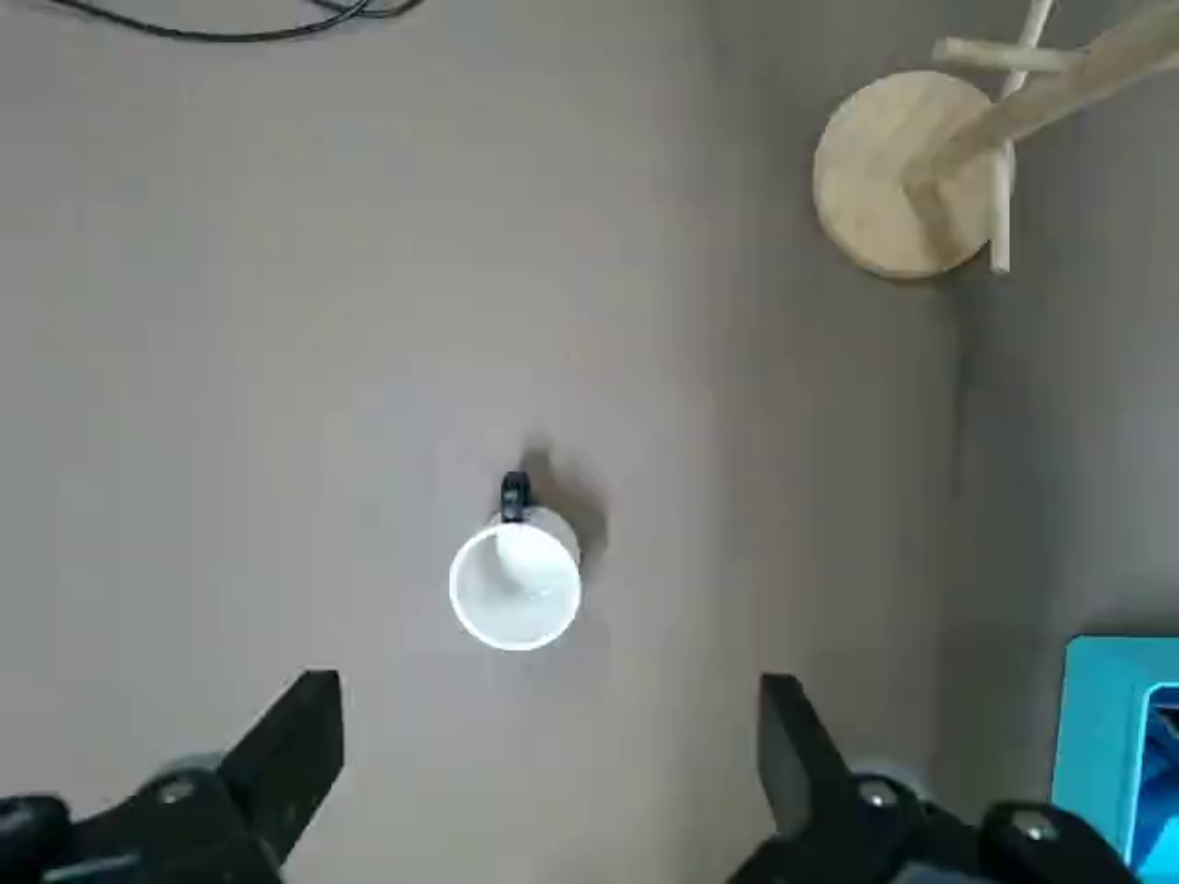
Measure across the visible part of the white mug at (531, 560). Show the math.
Real size ~ 11.1 cm
Edges: (481, 639), (560, 517)
Apparent size = sqrt((560 - 481)**2 + (639 - 517)**2) = 145 px
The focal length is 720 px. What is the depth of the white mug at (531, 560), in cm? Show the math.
Distance = focal length * real size / apparent size = 720 * 11.1 / 145 = 55.1 cm
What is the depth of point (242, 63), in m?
0.549
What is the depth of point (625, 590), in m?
0.606
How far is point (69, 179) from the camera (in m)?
0.565
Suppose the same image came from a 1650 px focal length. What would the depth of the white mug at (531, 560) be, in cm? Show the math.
Distance = focal length * real size / apparent size = 1650 * 11.1 / 145 = 126.3 cm
